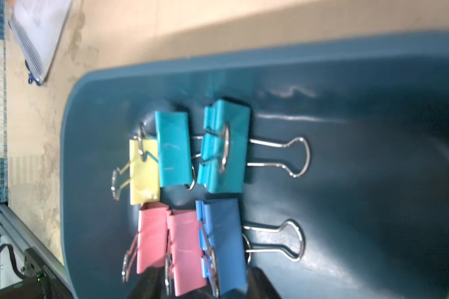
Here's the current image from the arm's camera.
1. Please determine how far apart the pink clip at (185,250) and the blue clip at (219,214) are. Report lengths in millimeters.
approximately 38 millimetres
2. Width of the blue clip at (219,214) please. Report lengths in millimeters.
approximately 26 millimetres
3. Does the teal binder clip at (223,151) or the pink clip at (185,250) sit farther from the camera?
the pink clip
